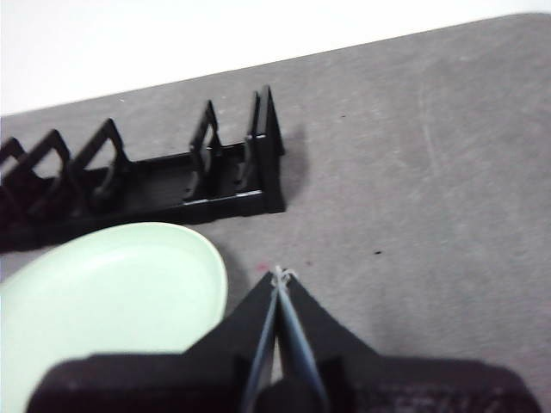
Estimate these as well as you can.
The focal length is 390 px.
Work out how far the rack seen at (225, 176) is from the camera's viewpoint. Measure in cm. No need to be exact. Number only.
41

Is the green plate seen at (113, 288) nearer to the camera than the spot at pixel (59, 243), or the other way round?
green plate seen at (113, 288)

Range to the spot at pixel (371, 322)? Measure in cm. No need to be exact. Number only.
24

